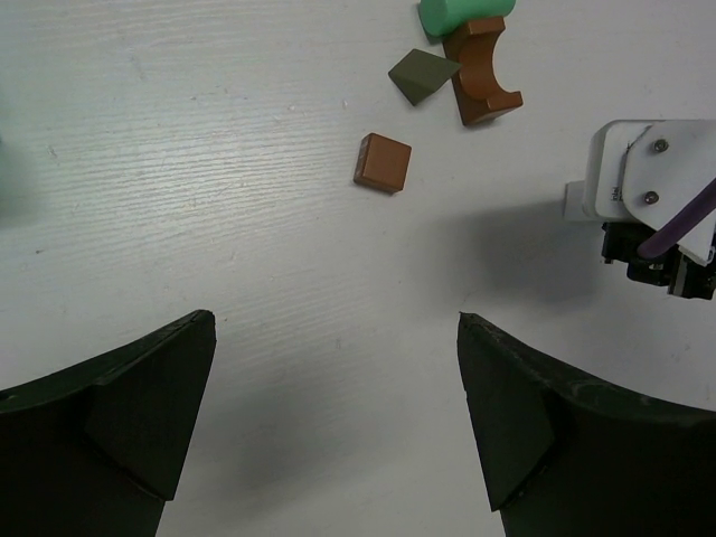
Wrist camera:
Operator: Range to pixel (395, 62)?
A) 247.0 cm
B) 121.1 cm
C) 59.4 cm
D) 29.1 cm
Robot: D
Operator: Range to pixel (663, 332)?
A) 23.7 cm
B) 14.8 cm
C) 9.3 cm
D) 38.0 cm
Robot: D
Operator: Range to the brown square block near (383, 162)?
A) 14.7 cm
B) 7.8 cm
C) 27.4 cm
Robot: C
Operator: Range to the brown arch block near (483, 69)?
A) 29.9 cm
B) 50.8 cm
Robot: A
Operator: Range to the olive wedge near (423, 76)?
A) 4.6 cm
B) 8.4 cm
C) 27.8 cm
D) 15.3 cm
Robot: C
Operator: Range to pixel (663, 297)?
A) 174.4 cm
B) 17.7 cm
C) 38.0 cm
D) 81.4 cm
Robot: C
